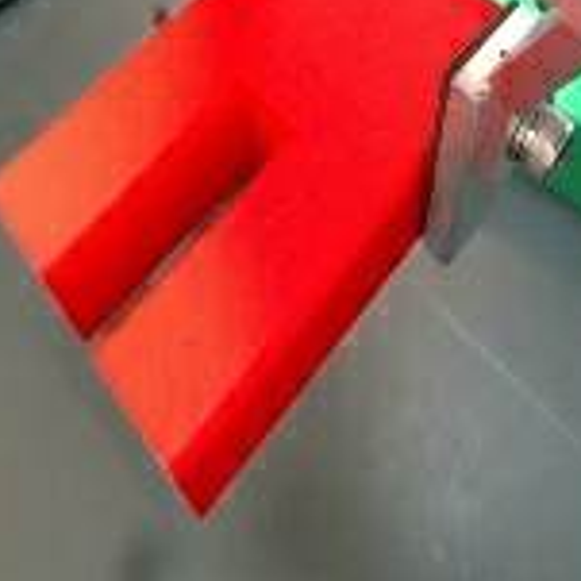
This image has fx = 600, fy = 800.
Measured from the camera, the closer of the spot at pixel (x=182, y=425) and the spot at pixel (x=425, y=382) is the spot at pixel (x=182, y=425).
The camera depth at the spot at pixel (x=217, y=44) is 5.4 inches.
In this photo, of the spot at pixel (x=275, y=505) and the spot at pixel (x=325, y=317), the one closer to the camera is the spot at pixel (x=325, y=317).
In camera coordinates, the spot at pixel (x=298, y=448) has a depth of 12.1 inches.
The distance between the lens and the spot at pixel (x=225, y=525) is 11.7 inches.
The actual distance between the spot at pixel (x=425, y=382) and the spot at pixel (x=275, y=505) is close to 3.5 inches.
